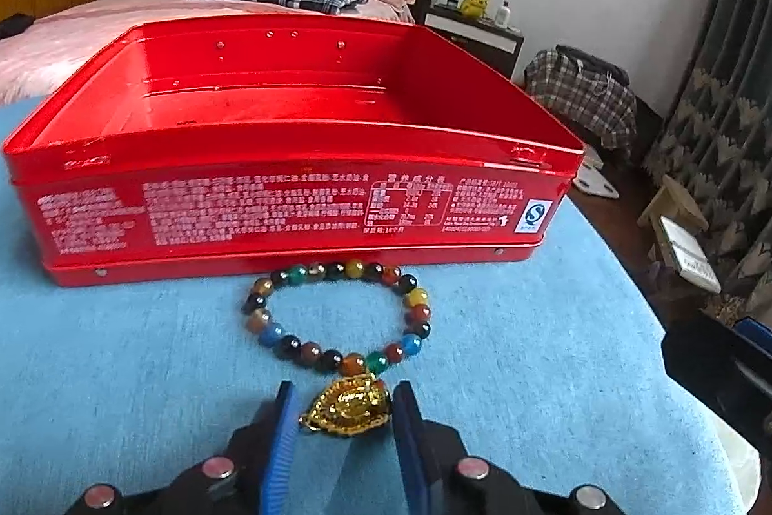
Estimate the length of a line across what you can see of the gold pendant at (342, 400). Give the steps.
Physical size ≈ 1.8 cm
Edge pixels: (338, 379), (350, 435)
Size in pixels = √((350 − 338)² + (435 − 379)²) = 57 px
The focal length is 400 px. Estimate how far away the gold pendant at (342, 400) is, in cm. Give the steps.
Depth = focal length × physical size / size in pixels = 400 × 1.8 / 57 = 12.6 cm
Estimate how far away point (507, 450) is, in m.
0.12
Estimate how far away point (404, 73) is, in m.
0.30
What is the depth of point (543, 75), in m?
1.55
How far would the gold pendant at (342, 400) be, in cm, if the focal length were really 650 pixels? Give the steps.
Depth = focal length × physical size / size in pixels = 650 × 1.8 / 57 = 20.5 cm
